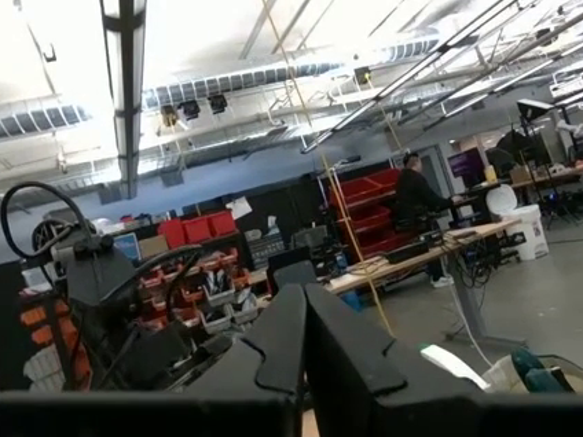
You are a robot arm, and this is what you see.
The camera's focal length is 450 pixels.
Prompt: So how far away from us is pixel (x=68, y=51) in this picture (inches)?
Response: ~123.8 inches

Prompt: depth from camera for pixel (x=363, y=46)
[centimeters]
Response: ~446.3 centimeters

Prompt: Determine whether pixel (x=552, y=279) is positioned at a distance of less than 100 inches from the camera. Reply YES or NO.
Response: NO

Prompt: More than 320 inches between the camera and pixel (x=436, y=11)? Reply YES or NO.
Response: NO

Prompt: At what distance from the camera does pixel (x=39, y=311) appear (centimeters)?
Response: ~243.6 centimeters

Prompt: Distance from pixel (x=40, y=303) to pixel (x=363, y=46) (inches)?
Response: ~145.9 inches

